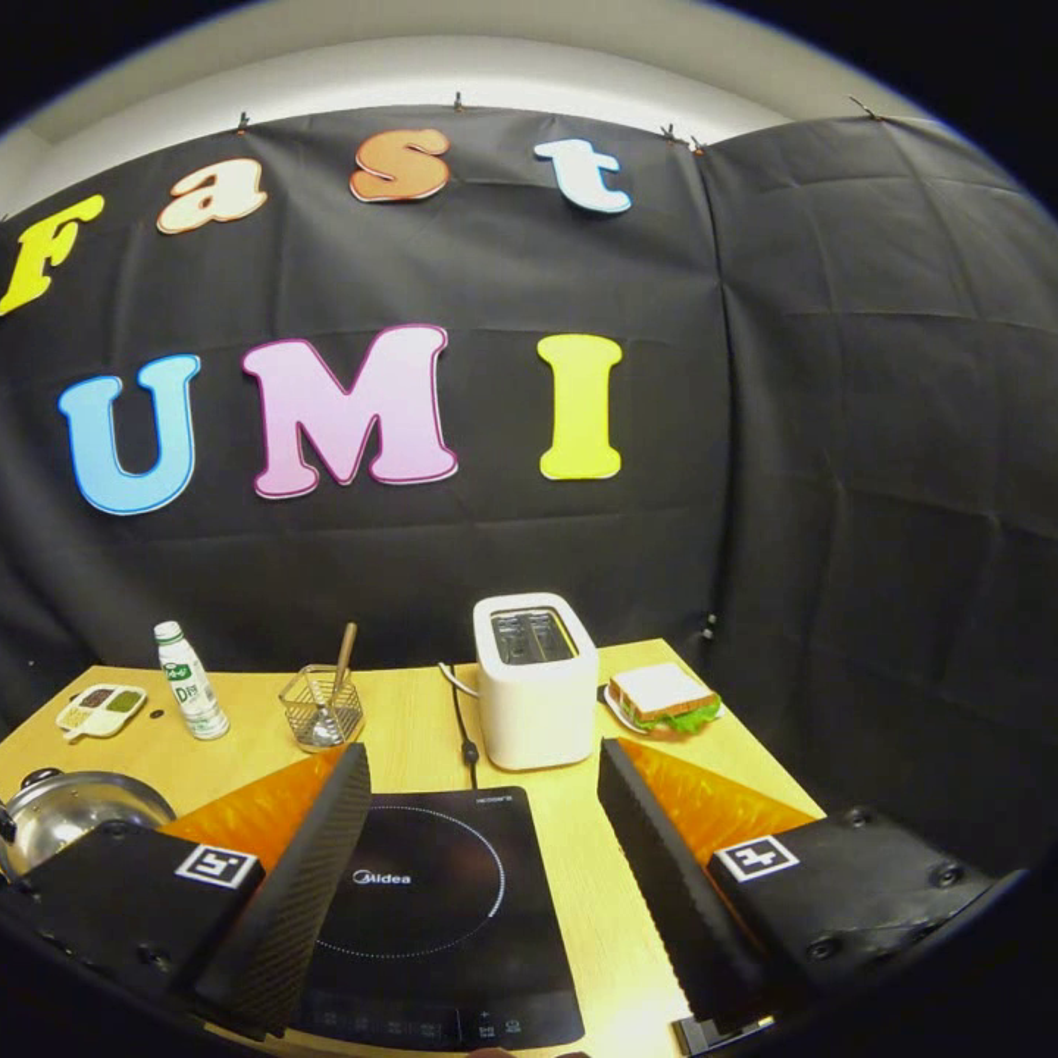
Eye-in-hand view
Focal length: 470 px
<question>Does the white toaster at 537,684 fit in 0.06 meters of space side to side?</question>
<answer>no</answer>
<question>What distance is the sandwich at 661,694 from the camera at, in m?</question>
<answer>0.545</answer>
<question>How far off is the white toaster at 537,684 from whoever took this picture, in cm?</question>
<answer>45.6</answer>
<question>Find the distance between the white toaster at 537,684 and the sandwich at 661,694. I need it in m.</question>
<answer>0.206</answer>
